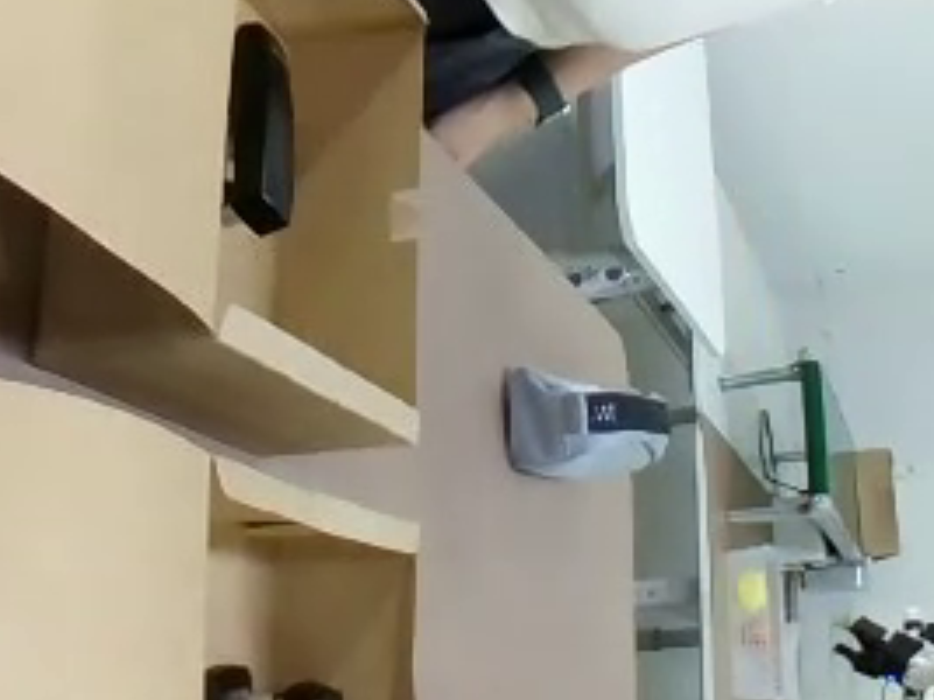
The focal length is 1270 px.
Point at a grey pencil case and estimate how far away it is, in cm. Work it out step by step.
Pixel: (589, 425)
Opposite edges: (571, 481), (590, 385)
Span in pixels = sqrt((590 - 571)^2 + (481 - 385)^2) = 98 px
Actual span ≈ 7.9 cm
Distance = focal length * actual span / span in pixels = 1270 * 7.9 / 98 = 102.4 cm
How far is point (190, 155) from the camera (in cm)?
43.6
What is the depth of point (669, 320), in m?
2.135
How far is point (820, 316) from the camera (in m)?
3.978
